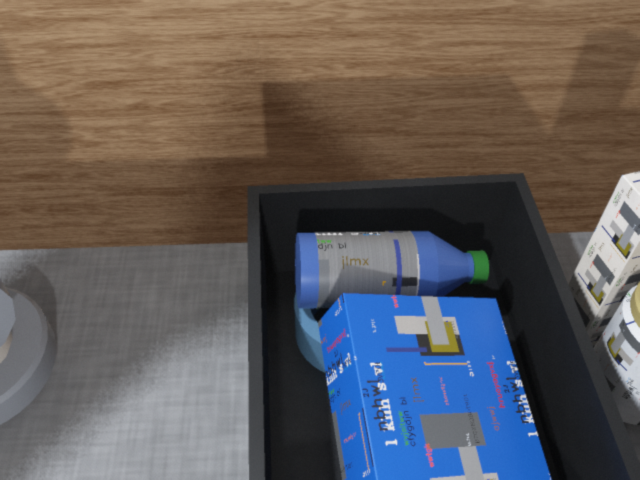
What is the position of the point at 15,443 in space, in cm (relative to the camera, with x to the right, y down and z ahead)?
(-26.4, 17.6, 56.7)

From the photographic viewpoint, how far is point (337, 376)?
50.4 cm

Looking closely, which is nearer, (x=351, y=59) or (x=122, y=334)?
(x=122, y=334)

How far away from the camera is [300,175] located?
1092 mm

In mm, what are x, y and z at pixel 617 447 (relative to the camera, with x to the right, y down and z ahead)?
(202, 141, 445)

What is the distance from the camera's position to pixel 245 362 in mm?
621

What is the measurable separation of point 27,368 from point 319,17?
22.35 inches

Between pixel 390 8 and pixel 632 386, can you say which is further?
pixel 390 8

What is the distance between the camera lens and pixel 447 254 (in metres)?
0.569

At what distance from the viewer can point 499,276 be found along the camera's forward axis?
67.2 centimetres

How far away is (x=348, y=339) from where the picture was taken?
0.490 metres

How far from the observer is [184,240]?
1.202 metres

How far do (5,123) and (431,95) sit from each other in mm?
639

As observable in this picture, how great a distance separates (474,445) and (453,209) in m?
0.240

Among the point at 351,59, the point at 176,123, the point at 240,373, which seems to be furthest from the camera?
the point at 176,123

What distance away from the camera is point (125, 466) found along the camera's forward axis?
555 mm

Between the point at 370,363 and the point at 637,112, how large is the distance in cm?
76.9

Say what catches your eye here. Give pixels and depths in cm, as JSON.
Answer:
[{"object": "bottle", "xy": [380, 265], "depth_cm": 55.2}]
